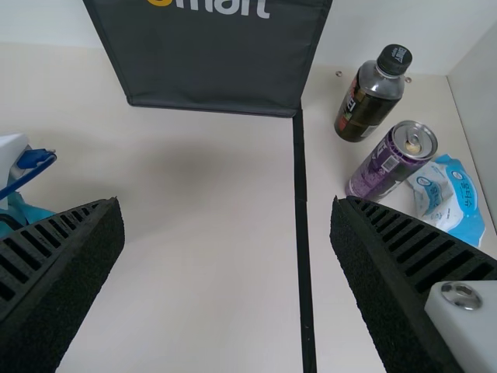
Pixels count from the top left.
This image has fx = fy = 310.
**Question:** Reading the scene left to right like a line of text, which comes first, the dark bottle seen at (372, 96) or the white-and-blue packet seen at (450, 199)?
**Answer:** The dark bottle.

**Question:** Turn this picture upside down. Is the white-and-blue packet seen at (450, 199) then on the right or left of the dark bottle seen at (372, 96)?
**Answer:** Left.

**Question:** Scanning upward from the bottom edge of the image, which of the white-and-blue packet seen at (450, 199) or the dark bottle seen at (372, 96) do you hit first?
**Answer:** The white-and-blue packet.

